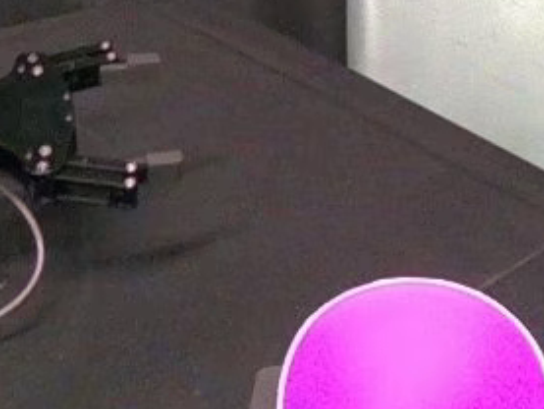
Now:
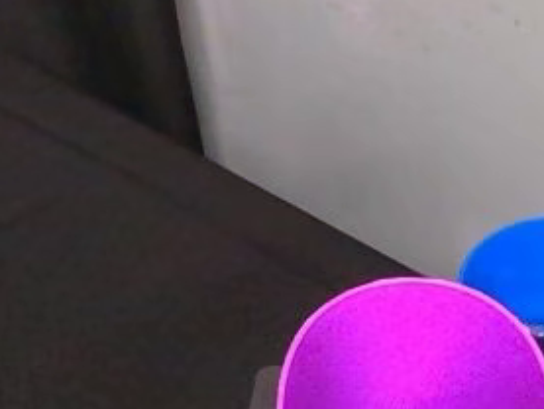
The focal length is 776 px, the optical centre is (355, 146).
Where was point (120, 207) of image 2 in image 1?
[331, 123]
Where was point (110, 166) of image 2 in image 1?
[318, 92]
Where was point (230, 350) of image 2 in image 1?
[441, 235]
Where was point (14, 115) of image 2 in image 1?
[228, 46]
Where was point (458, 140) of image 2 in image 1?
out of view
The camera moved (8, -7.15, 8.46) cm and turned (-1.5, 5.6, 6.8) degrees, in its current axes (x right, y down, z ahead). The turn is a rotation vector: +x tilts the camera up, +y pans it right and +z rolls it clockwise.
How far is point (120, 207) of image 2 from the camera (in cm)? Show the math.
Match in image 1: (331, 123)
Lens distortion: small
Corrected for the turn = (331, 123) rotated by (1.5, -5.6, -6.8) degrees = (251, 110)
Shift in x = 251 - 120 = 131 px
Pixels from centre = 251 - 355 = -104 px
Depth = (focal length * move right - pixels from centre * move ahead) / shift = (776 * 8 - (-104) * 8.46) / 131 = (6208 - (-879.84)) / 131 = 7087.84 / 131 = 54.1 cm
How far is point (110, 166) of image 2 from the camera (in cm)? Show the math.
Match in image 1: (318, 92)
Lens distortion: small
Corrected for the turn = (318, 92) rotated by (1.5, -5.6, -6.8) degrees = (234, 80)
Shift in x = 234 - 110 = 124 px
Pixels from centre = 234 - 355 = -121 px
Depth = (focal length * move right - pixels from centre * move ahead) / shift = (776 * 8 - (-121) * 8.46) / 124 = (6208 - (-1023.66)) / 124 = 7231.66 / 124 = 58.3 cm
